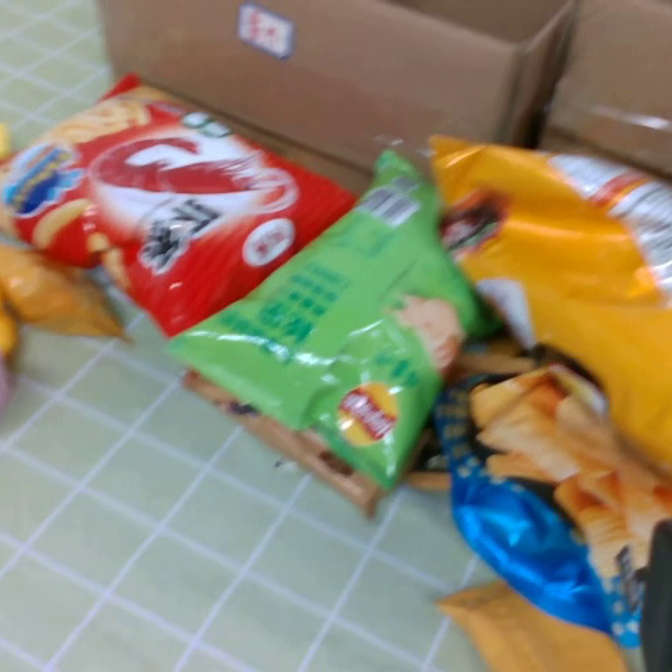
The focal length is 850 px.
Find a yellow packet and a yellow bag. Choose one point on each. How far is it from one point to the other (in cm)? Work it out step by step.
Yellow packet: at (52, 294), depth: about 45.3 cm
Yellow bag: at (605, 266), depth: about 38.2 cm
Offset across the image: about 27.4 cm
Depth offset = 45.3 - 38.2 = 7.1 cm
Straight-line distance = sqrt(offset across the image^2 + depth offset^2) = sqrt(27.4^2 + 7.1^2) = 28.3 cm
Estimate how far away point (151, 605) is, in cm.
38.4
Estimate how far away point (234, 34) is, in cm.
54.1
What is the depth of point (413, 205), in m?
0.47
